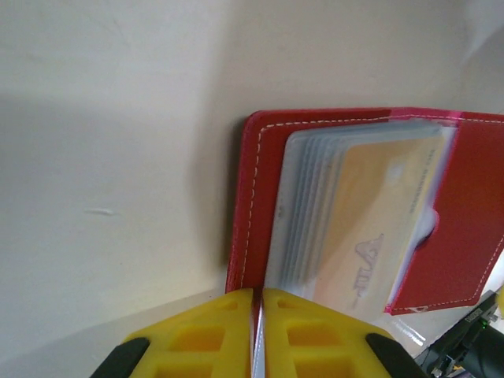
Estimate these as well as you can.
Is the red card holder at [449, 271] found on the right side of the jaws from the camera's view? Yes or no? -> yes
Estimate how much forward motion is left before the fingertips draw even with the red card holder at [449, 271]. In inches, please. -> approximately 2.3 inches
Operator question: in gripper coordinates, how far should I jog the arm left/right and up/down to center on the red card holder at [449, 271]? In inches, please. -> right: 4.0 inches, down: 1.5 inches
